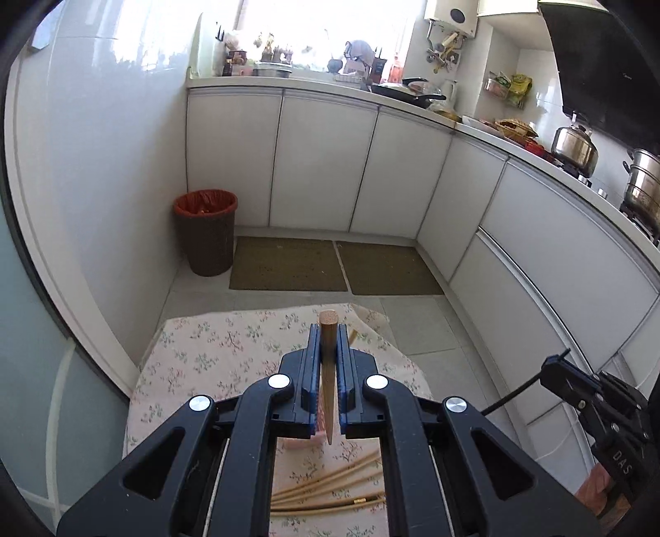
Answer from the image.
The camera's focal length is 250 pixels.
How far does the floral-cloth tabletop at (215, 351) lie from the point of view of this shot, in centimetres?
Roughly 46.3 cm.
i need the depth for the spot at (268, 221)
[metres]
Roughly 1.186 m.
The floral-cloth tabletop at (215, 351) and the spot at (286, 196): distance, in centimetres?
Roughly 81.8 cm.
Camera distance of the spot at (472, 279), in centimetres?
Roughly 94.1 cm.
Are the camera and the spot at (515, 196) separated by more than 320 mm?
Yep.
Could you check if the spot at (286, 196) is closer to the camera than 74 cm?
Nope.
